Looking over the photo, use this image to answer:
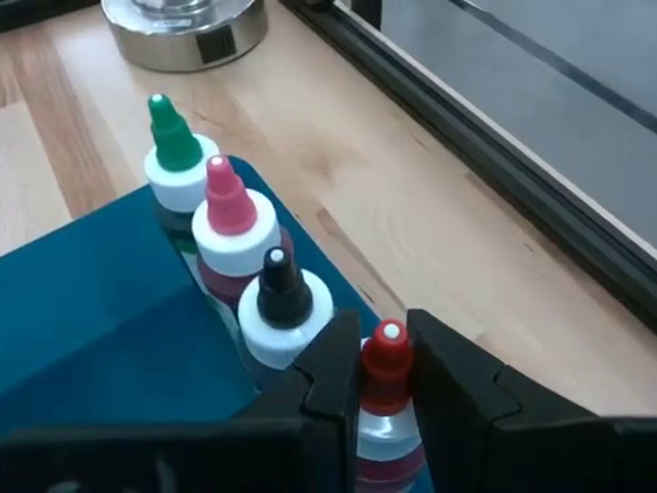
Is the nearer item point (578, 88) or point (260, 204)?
point (260, 204)

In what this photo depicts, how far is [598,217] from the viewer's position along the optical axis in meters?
0.239

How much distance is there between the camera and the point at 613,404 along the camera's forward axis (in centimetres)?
19.9

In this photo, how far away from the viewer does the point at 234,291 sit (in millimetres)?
149

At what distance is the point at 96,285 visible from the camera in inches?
8.02

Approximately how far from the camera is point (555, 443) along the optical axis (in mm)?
44

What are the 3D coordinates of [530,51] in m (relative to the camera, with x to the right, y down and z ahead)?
(0.837, -0.808, 1.813)

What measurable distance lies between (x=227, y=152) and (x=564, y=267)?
8.60 inches

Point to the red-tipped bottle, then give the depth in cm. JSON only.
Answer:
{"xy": [388, 359], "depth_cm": 9.0}

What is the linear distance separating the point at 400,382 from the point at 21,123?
0.347 m

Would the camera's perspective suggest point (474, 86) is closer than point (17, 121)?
No

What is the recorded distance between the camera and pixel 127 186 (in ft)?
0.931

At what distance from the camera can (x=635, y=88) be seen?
5.475 feet

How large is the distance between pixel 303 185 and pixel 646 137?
1712 mm

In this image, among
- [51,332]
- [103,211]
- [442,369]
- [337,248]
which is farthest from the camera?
[337,248]

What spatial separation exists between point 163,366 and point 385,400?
15.3cm

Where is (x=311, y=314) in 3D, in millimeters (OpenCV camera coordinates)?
(-5, 18, 121)

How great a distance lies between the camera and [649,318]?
217 mm
